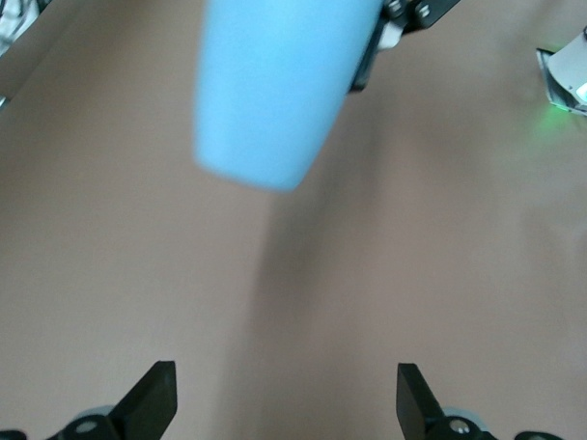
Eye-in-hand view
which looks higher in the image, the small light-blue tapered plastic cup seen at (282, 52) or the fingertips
the small light-blue tapered plastic cup seen at (282, 52)
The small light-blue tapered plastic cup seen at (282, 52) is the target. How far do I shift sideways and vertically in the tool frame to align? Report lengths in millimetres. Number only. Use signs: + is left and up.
5, 150
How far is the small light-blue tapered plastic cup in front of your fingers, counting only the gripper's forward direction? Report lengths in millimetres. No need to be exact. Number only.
43
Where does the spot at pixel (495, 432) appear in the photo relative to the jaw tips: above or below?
below
